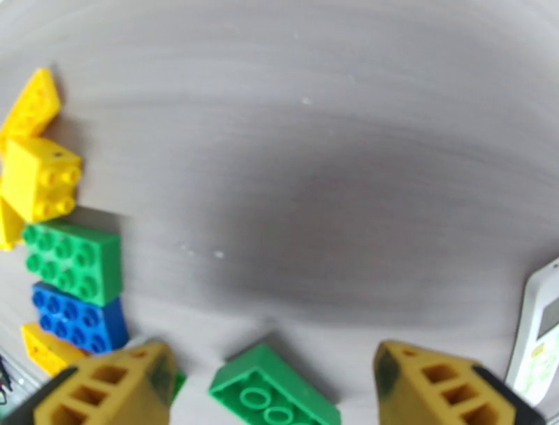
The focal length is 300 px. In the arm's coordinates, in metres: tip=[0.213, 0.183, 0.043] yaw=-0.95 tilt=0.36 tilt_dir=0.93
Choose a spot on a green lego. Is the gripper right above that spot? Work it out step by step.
Green lego: pixel (258, 395)
Where the gripper would land: (292, 316)
Error right in the picture ~ -0.012 m
Error up in the picture ~ -0.034 m
Picture right, in the arm's axes = (cos(yaw), sin(yaw)) = (cos(-0.95), sin(-0.95)) = (0.582, -0.813)
Picture up, in the arm's axes = (-sin(yaw), cos(yaw)) = (0.813, 0.582)
Move = error right * picture right + error up * picture up = -0.012 * (0.582, -0.813) + (-0.034) * (0.813, 0.582) = (-0.035, -0.010) m
New position = tip + move = (0.213, 0.183) + (-0.035, -0.010) = (0.178, 0.173) m
Distance to move = sqrt((-0.035)**2 + (-0.010)**2) = 0.036 m
Lined up (within 0.02 m)? 0.036 >= 0.02, so no
